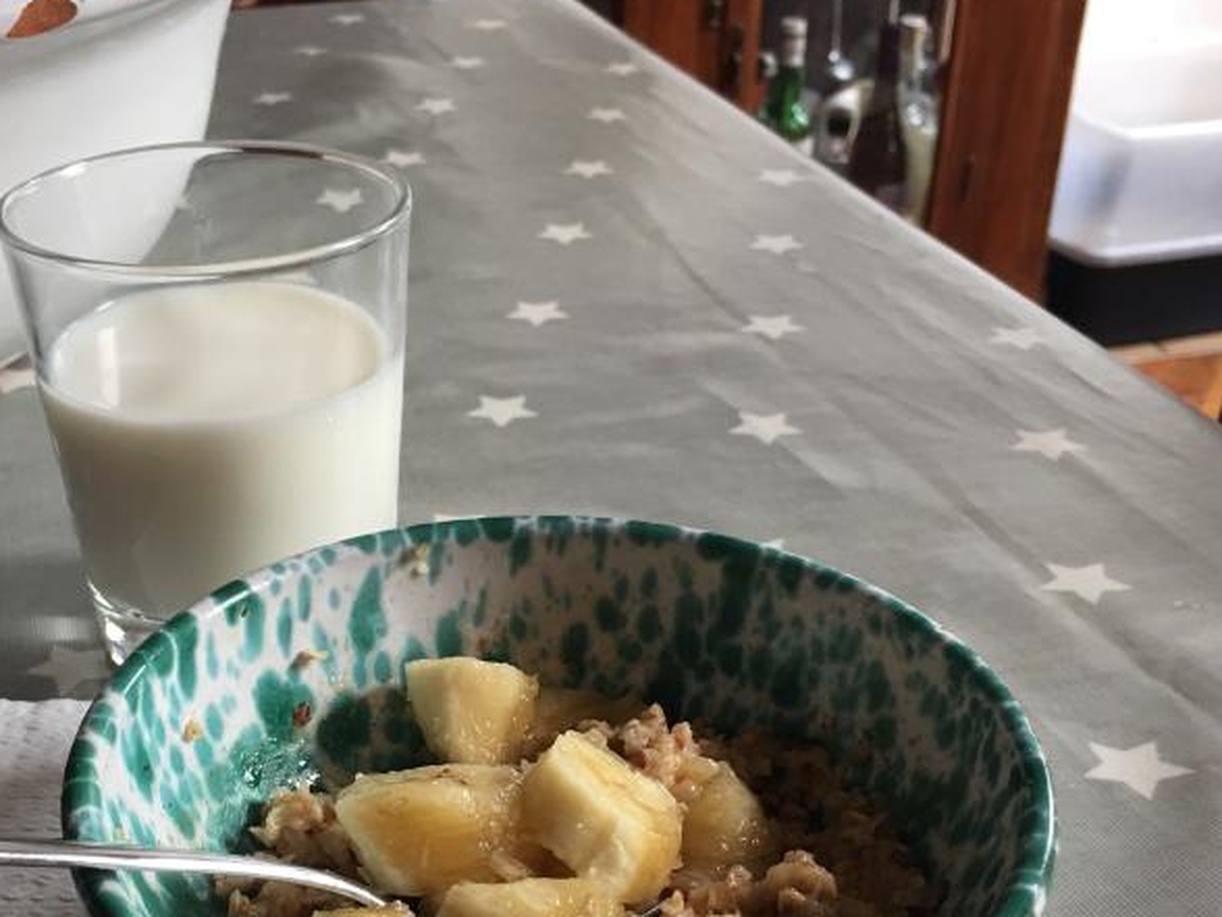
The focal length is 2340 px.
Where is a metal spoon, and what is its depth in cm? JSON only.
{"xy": [38, 855], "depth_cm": 34.6}
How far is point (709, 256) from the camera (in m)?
0.675
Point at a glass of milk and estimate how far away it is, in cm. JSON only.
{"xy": [213, 358], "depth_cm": 47.1}
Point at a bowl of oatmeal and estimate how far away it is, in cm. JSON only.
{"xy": [589, 859], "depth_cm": 38.1}
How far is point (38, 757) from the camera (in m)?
0.456
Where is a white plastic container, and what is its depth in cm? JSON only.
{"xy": [1183, 150], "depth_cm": 137.0}
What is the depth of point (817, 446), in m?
0.572
